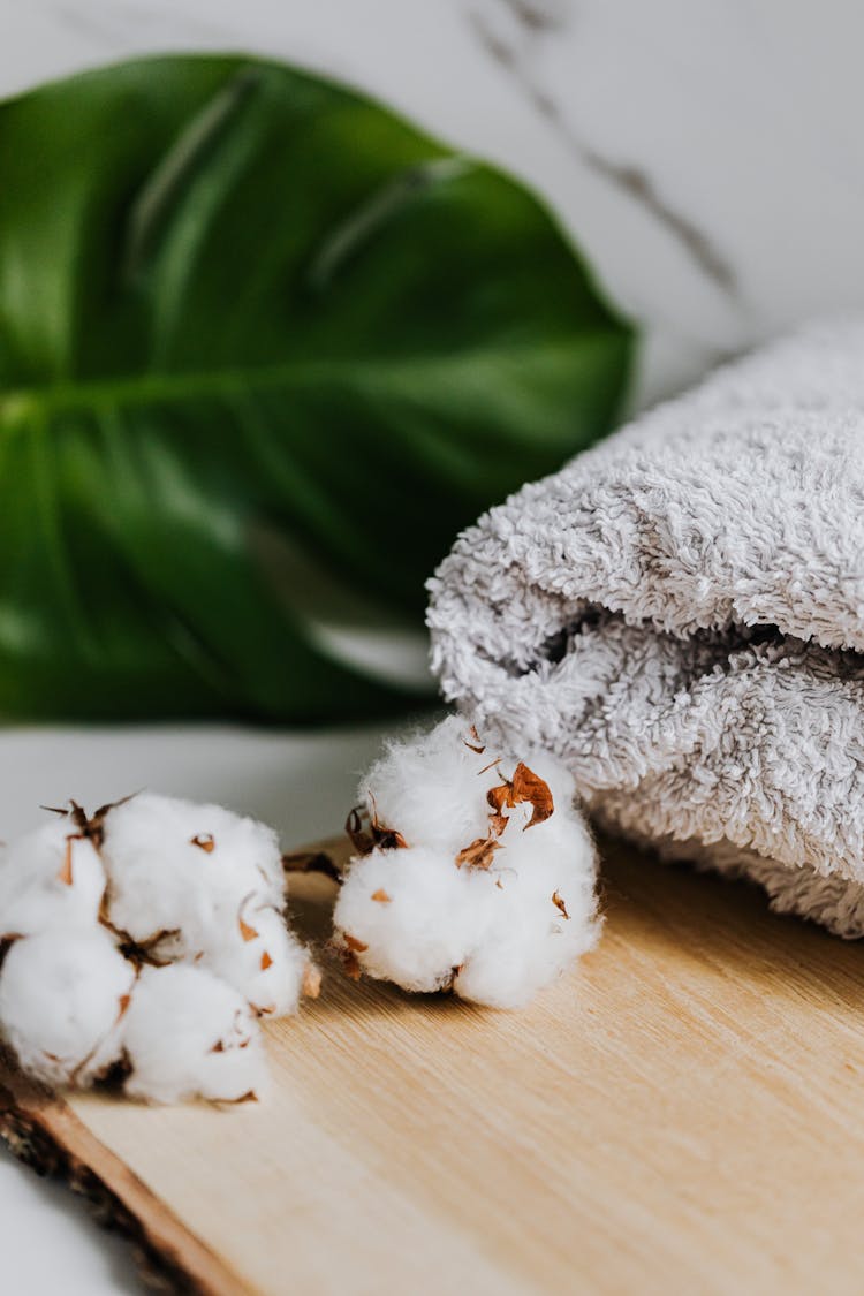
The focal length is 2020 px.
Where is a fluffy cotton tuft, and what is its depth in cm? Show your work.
Pixel: (469, 872)
Endpoints: (451, 717), (482, 1002)
Size in pixels = √((482 - 451)² + (1002 - 717)²) = 287 px
True size ≈ 5.5 cm
Distance from the camera = focal length · true size / size in pixels = 2020 · 5.5 / 287 = 38.7 cm
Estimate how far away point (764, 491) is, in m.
0.39
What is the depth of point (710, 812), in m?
0.40
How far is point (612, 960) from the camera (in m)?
0.41
